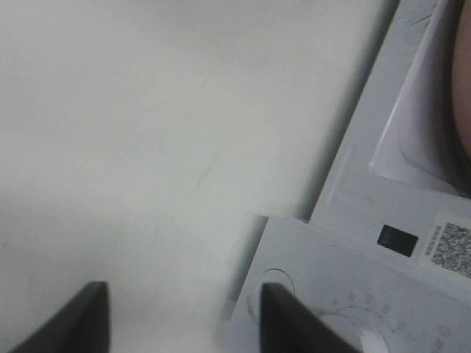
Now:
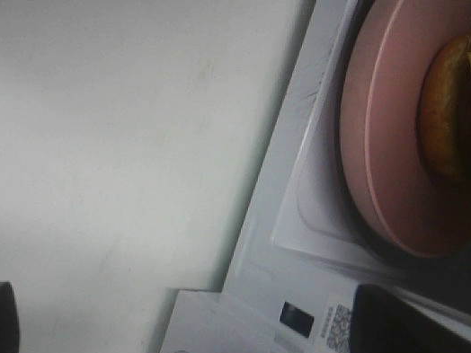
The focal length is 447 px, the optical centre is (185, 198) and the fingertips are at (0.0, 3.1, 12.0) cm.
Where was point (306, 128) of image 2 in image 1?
[415, 55]
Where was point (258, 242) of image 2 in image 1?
[354, 172]
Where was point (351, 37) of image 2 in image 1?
out of view
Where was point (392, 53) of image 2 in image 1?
out of view
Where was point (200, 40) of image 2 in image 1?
out of view
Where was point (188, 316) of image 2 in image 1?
[280, 238]
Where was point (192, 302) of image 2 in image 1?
[284, 224]
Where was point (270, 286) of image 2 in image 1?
[367, 211]
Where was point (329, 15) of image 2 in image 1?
out of view
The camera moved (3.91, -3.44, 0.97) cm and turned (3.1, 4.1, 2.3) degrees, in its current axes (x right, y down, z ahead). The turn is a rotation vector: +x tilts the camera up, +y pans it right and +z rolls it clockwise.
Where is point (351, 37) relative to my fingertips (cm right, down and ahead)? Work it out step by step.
Match in image 1: out of view, so can't triangulate
Depth: about 27.0 cm
Right of the camera: about 9.9 cm
Down from the camera: about -9.6 cm
From the fingertips = (right, down, depth) - fingertips = (9.9, -9.6, 27.0) - (0.0, 3.1, 12.0) = (9.9, -12.7, 15.0) cm
Between the fingers? no
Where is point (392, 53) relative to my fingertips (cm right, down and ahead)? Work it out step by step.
Match in image 1: out of view, so can't triangulate
Depth: about 28.7 cm
Right of the camera: about 13.1 cm
Down from the camera: about -9.2 cm
From the fingertips = (right, down, depth) - fingertips = (13.1, -9.2, 28.7) - (0.0, 3.1, 12.0) = (13.1, -12.3, 16.7) cm
Between the fingers? no
